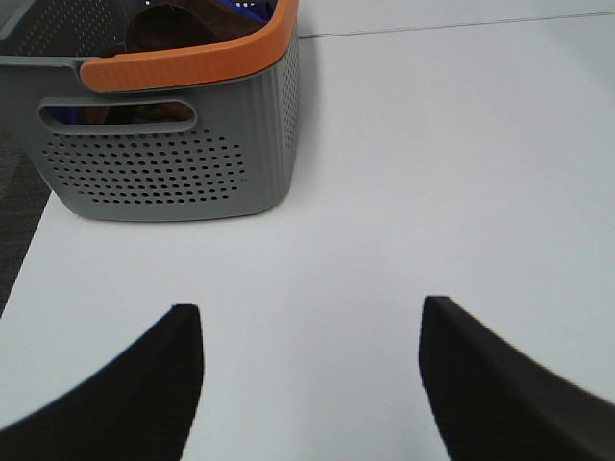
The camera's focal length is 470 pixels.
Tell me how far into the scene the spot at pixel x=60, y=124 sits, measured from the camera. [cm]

37.5 centimeters

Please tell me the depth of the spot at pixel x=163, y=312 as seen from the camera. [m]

0.412 meters

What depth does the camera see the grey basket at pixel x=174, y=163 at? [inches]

16.1 inches

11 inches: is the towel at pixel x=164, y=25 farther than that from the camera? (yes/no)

yes

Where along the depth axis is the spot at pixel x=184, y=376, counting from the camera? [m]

0.104 meters

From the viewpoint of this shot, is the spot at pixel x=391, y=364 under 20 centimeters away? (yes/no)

no

